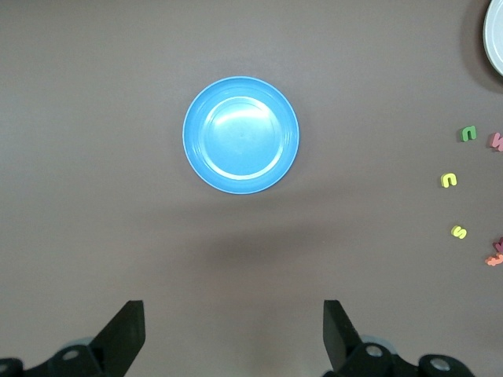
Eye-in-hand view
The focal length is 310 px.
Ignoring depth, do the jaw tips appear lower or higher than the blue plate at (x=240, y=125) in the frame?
In the frame, the jaw tips appear lower than the blue plate at (x=240, y=125).
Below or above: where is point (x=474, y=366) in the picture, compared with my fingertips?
Point (x=474, y=366) appears below the fingertips in the picture.
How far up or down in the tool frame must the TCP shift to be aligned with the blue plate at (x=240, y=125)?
The gripper's vertical error to the blue plate at (x=240, y=125), expressed in its own frame, is 0.145 m up.
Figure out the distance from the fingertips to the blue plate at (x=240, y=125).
Right now, the blue plate is 0.407 m from the gripper tips.
